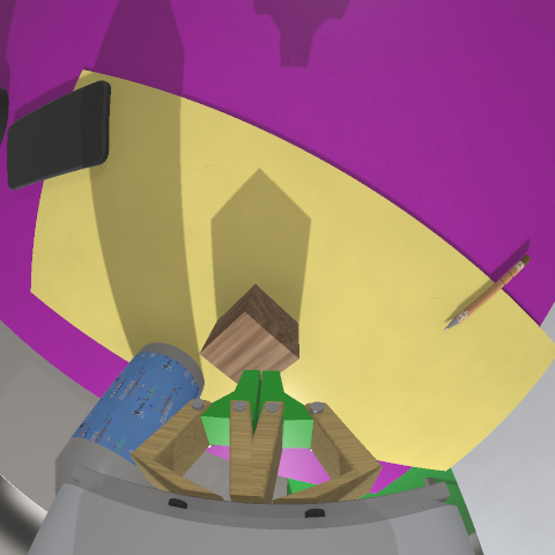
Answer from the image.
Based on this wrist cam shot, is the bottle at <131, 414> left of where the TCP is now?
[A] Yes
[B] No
A
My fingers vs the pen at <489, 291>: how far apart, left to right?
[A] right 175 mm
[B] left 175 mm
A
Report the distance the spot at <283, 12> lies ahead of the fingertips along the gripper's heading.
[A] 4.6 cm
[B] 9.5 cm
B
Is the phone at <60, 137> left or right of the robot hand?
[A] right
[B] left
B
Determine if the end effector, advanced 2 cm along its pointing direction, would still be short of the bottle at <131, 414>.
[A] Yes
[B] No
B
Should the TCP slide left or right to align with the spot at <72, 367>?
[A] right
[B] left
B
